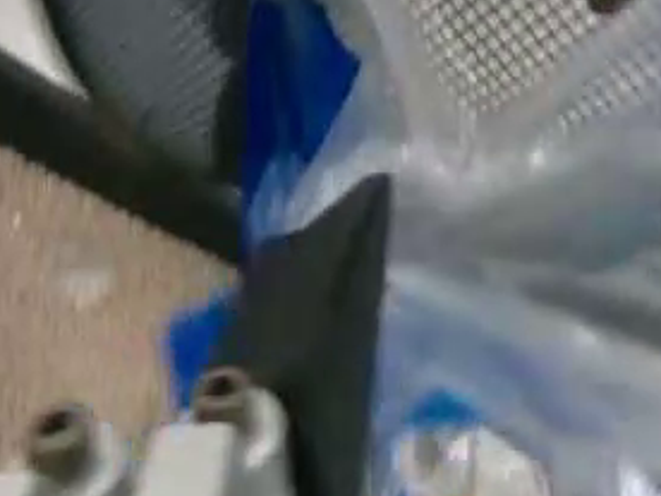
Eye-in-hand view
- Which one is more distant from the lens: the surface at x=176, y=240 or the surface at x=77, y=351?
- The surface at x=176, y=240, it's more distant.
- Which one is more distant from the lens: the surface at x=58, y=329 or the surface at x=178, y=281?
- The surface at x=178, y=281, it's more distant.
- Which one is more distant from the lens: the surface at x=25, y=44 or the surface at x=111, y=180?
- The surface at x=111, y=180, it's more distant.
